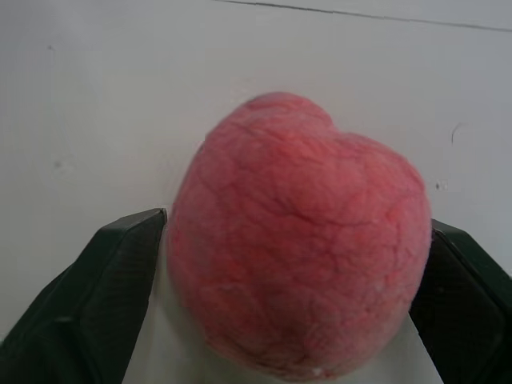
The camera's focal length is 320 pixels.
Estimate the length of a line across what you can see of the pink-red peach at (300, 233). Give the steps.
Physical size ≈ 5.4 cm
Edge pixels: (227, 355), (360, 135)
Size in pixels = sqrt((360 - 227)^2 + (355 - 135)^2) = 257 px
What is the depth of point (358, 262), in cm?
5.6
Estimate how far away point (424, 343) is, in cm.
7.8
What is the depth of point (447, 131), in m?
0.13
